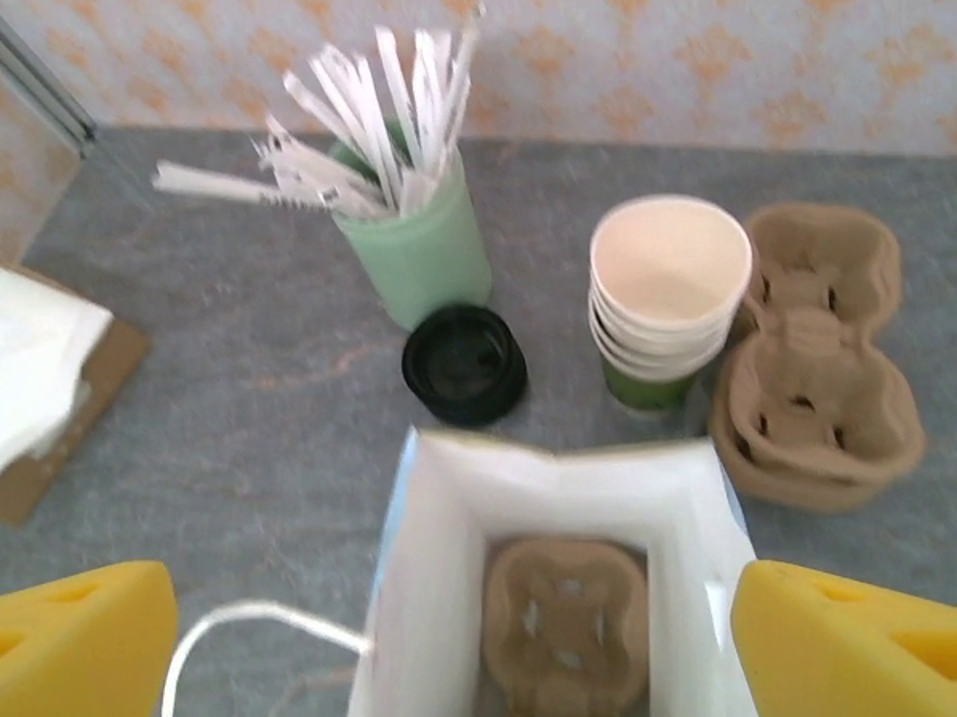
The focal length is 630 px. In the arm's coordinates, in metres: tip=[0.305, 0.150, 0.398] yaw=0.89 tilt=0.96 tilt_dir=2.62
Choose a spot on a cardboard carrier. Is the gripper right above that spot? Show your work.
Cardboard carrier: at (560, 626)
Spot straight below the gripper: (571, 664)
Gap right in the image ≈ -0.005 m
Gap up in the image ≈ 0.023 m
Image right, in the arm's axes = (cos(yaw), sin(yaw)) = (cos(0.89), sin(0.89)) = (0.629, 0.777)
Image up, in the arm's axes = (-sin(yaw), cos(yaw)) = (-0.777, 0.629)
Move = gap right × image right + gap up × image up = -0.005 × (0.629, 0.777) + 0.023 × (-0.777, 0.629) = (-0.021, 0.011) m
Goal = tip + move = (0.305, 0.150) + (-0.021, 0.011) = (0.284, 0.161) m
Length of the move = √((-0.021)² + 0.011²) = 0.024 m
Lined up (within 0.02 m)? 0.024 ≥ 0.02, so no
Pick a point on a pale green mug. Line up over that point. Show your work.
Pale green mug: at (420, 256)
Spot straight below the gripper: (571, 664)
Gap right in the image ≈ -0.084 m
Gap up in the image ≈ 0.273 m
Image right, in the arm's axes = (cos(yaw), sin(yaw)) = (cos(0.89), sin(0.89)) = (0.629, 0.777)
Image up, in the arm's axes = (-sin(yaw), cos(yaw)) = (-0.777, 0.629)
Move = gap right × image right + gap up × image up = -0.084 × (0.629, 0.777) + 0.273 × (-0.777, 0.629) = (-0.265, 0.106) m
Goal = tip + move = (0.305, 0.150) + (-0.265, 0.106) = (0.040, 0.256) m
Length of the move = √((-0.265)² + 0.106²) = 0.285 m
Lined up already (within 0.02 m)? 0.285 ≥ 0.02, so no
